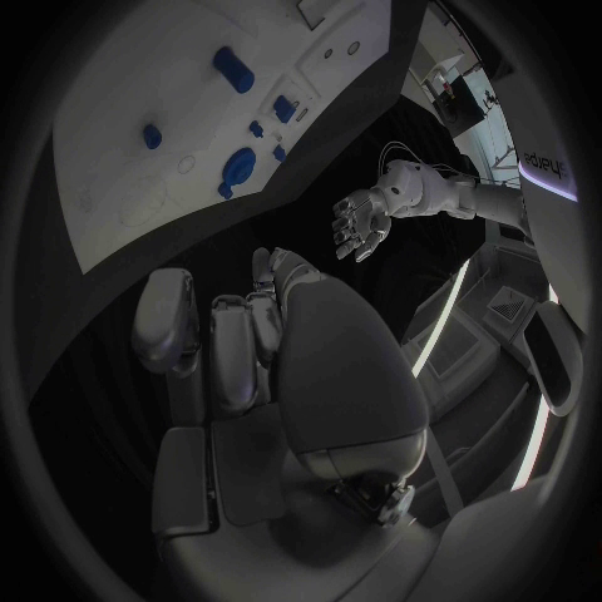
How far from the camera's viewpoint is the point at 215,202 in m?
0.269

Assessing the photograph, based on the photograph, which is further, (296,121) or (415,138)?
(415,138)

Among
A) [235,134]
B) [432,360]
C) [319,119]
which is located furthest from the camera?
[432,360]

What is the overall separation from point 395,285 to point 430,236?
441mm

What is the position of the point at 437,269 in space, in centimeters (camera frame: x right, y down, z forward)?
(111.1, -20.2, 105.5)

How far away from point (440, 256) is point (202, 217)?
1.527m

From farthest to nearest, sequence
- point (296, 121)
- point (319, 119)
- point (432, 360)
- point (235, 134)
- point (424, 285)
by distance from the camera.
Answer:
point (432, 360), point (424, 285), point (319, 119), point (296, 121), point (235, 134)

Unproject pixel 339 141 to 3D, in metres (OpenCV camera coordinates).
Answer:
(0.146, -0.436, 0.467)

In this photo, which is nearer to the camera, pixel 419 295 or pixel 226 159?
pixel 226 159

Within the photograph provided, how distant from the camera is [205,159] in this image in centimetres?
16.7

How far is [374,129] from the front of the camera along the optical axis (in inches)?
32.30

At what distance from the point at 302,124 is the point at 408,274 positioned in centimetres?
114.2

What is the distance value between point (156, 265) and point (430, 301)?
3530 mm

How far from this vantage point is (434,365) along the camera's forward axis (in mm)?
1878

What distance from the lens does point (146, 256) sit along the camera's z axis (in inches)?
8.26

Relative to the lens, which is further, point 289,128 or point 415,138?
point 415,138

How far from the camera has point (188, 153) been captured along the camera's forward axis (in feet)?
0.451

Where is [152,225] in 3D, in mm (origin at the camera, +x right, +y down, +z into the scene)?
(-196, -83, 171)

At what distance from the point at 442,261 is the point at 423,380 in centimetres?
146.6

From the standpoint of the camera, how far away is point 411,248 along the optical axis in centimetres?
100.8

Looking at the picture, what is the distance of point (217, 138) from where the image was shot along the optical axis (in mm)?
152

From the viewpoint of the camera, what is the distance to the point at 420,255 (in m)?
1.031

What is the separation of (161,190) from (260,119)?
0.480 ft
